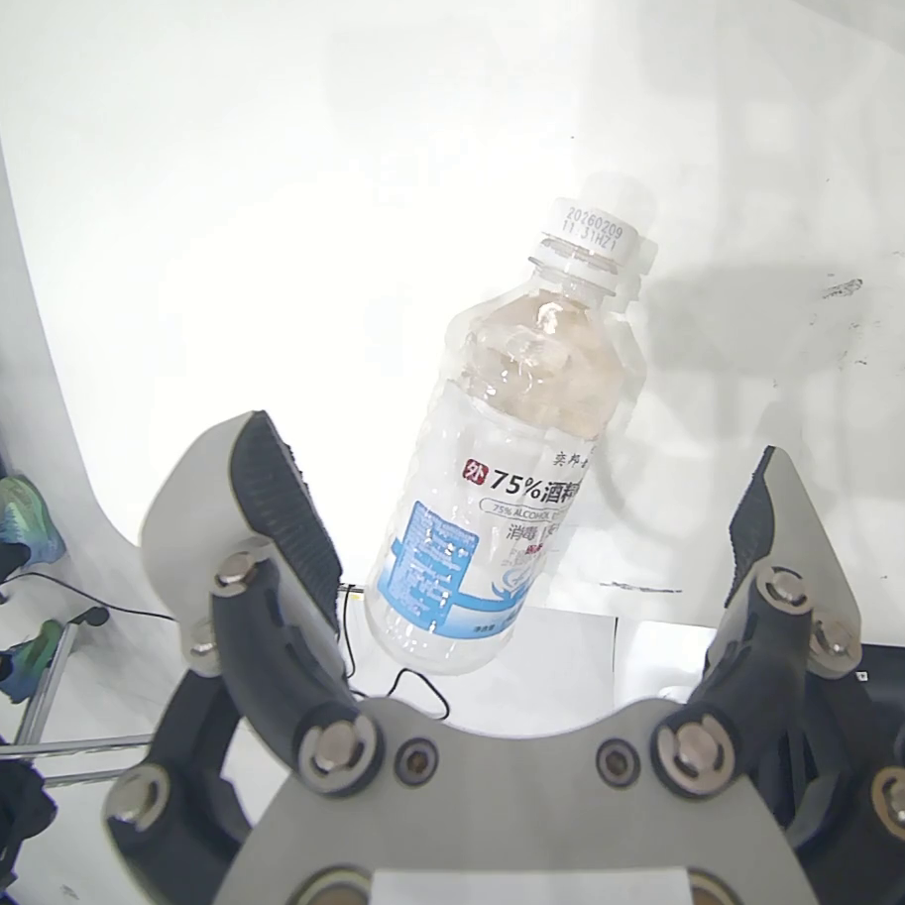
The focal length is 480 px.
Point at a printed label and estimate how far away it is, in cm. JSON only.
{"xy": [493, 488], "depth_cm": 15.1}
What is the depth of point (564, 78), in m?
0.167
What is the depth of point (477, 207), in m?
0.189
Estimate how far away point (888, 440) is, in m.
0.173
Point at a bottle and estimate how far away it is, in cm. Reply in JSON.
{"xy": [527, 393], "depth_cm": 14.6}
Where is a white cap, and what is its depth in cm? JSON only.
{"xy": [603, 244], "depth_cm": 14.0}
